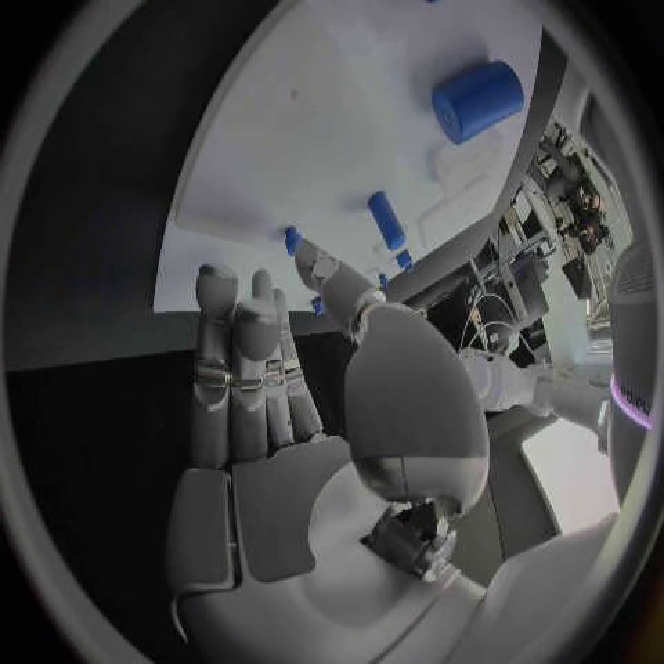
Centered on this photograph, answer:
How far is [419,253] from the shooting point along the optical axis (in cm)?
31.8

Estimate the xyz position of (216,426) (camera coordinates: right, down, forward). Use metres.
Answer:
(-0.049, 0.034, 0.069)

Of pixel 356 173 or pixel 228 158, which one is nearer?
pixel 228 158

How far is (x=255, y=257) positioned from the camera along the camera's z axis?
14.9 centimetres

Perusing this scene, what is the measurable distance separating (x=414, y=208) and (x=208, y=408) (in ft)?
0.778

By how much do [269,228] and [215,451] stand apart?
11.9 cm

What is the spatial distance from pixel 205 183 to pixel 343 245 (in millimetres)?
147

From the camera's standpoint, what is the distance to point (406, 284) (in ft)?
1.673

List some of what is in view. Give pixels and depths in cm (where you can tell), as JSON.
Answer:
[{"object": "peg", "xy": [388, 220], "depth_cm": 12.6}, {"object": "cylinder", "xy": [476, 101]}]

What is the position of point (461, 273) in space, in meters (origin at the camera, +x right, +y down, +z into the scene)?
(1.057, -0.369, 1.210)

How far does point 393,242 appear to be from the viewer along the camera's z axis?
12.7 cm

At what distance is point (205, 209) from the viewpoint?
8.5 centimetres

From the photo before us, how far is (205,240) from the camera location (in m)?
0.107

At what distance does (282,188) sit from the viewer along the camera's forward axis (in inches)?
3.98

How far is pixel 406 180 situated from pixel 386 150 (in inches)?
1.84

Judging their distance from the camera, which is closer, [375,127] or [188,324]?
[375,127]

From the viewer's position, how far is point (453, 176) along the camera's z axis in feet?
0.474

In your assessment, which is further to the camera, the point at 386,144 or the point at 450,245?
the point at 450,245
